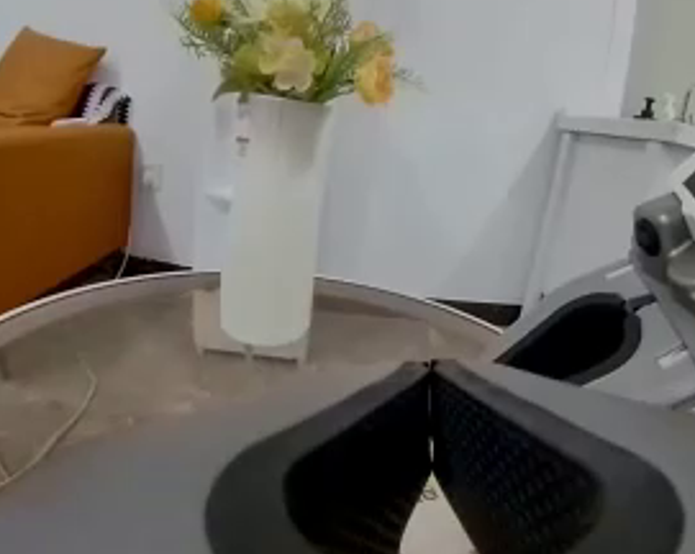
**Which sits further from the lens, pixel x=596, y=288 or pixel x=388, y=129?**
pixel x=388, y=129

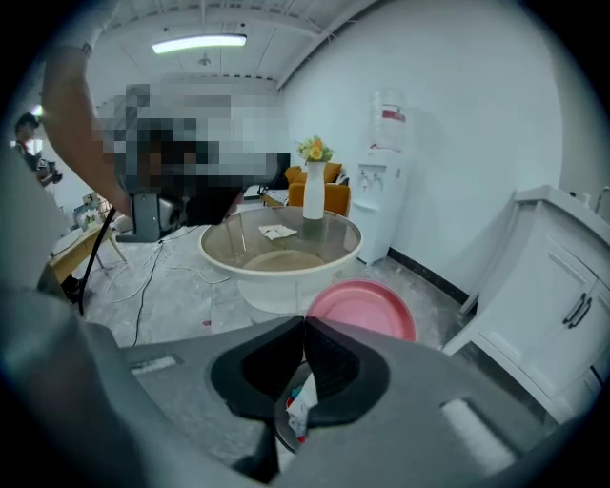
**Which sits further from the lens, pixel x=364, y=152 or pixel x=227, y=166?**
pixel x=364, y=152

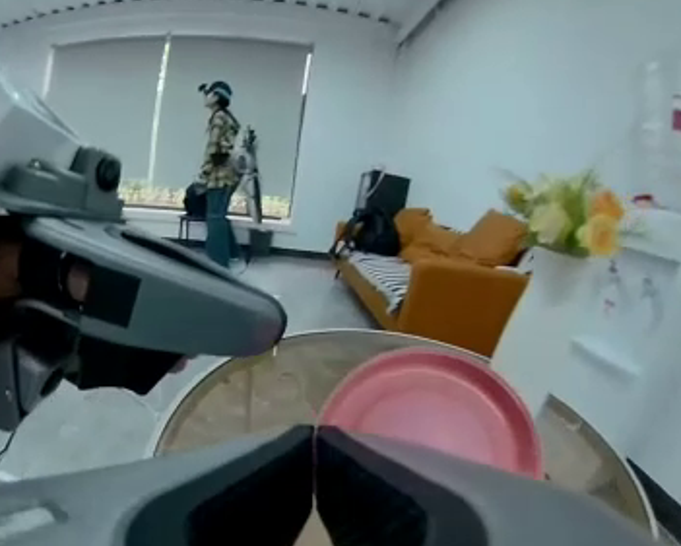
**Which sits further from the lens, the plate located at x=429, y=412 or pixel x=140, y=294?**
plate located at x=429, y=412

